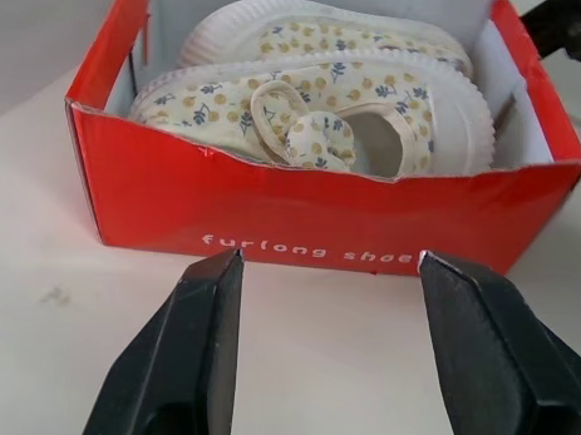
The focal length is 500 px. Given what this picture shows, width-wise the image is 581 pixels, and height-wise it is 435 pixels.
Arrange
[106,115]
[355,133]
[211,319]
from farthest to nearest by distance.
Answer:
[355,133]
[106,115]
[211,319]

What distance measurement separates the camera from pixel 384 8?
0.994 feet

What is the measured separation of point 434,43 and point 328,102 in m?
0.089

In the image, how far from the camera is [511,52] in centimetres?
26.7

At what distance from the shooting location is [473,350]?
2.85 inches

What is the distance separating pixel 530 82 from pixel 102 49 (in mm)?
199

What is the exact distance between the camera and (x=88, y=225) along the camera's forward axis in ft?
0.760

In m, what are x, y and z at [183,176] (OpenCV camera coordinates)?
(-0.040, -0.015, 0.187)

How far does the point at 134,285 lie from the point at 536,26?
10.28 inches

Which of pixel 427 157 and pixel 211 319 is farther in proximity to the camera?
pixel 427 157

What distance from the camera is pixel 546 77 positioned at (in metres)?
0.235

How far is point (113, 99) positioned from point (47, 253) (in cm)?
7.4

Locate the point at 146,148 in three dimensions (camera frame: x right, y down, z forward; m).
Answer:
(-0.052, -0.025, 0.178)

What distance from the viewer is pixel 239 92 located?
0.218m

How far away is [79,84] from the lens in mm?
184

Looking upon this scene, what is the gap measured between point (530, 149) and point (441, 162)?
0.046 metres

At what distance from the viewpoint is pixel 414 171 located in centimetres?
21.8

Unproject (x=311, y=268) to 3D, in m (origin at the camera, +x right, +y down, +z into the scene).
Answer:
(0.010, 0.024, 0.232)

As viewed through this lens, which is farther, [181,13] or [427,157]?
[181,13]

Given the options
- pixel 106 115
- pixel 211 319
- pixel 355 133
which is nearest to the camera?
pixel 211 319

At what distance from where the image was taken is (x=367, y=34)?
0.860ft

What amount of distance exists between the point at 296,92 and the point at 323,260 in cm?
7.6

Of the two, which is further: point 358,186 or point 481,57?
point 481,57
